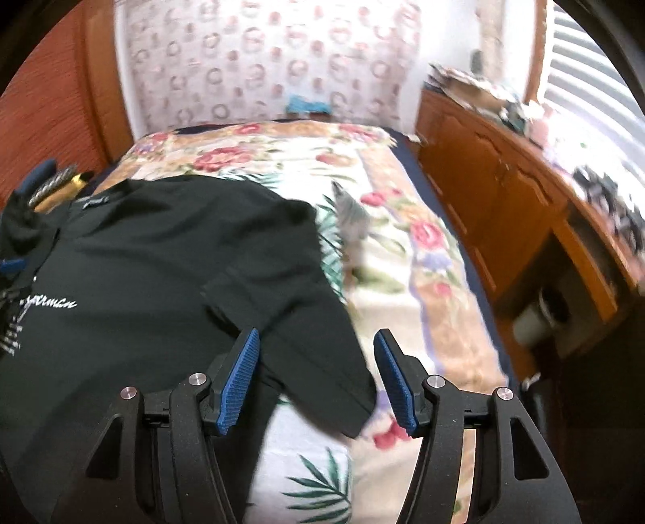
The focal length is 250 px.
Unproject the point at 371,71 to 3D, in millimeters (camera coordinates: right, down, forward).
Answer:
(412, -1432, 1373)

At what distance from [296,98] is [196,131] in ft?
2.821

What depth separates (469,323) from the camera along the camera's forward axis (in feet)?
1.451

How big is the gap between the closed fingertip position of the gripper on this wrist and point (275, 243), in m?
0.082

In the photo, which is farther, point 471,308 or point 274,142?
point 274,142

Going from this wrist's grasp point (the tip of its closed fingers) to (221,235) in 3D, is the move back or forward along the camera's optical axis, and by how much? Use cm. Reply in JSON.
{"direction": "forward", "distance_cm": 6.0}

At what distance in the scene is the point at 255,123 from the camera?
1.150 metres

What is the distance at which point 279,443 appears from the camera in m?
0.108

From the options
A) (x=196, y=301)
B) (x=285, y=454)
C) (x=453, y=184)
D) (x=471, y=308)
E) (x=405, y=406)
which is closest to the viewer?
(x=405, y=406)

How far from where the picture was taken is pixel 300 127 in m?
1.093

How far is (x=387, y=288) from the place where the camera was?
491 millimetres

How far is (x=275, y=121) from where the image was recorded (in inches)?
45.92

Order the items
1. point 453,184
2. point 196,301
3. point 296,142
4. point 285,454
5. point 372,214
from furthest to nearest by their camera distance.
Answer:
point 453,184
point 296,142
point 372,214
point 196,301
point 285,454

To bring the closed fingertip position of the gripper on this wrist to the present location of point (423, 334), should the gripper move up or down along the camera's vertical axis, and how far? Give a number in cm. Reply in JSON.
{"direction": "down", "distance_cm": 9.0}

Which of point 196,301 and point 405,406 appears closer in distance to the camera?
point 405,406

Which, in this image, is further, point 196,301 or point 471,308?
point 471,308

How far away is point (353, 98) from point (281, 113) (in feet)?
1.860

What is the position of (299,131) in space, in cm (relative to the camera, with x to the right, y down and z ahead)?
(-7.9, -65.2, 106.9)

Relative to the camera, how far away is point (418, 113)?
1.623 metres

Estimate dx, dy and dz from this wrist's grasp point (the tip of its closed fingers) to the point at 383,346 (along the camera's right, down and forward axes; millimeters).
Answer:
(27, -3, -31)

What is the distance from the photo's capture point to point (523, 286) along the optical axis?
0.834 metres

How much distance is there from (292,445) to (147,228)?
9.07 inches

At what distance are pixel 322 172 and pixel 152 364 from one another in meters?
0.810

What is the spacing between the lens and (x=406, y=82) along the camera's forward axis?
1.441m

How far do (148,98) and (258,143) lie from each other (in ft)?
4.921

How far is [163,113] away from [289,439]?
2.354 meters

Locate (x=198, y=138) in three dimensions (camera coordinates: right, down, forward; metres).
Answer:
(-0.614, -0.677, 1.072)
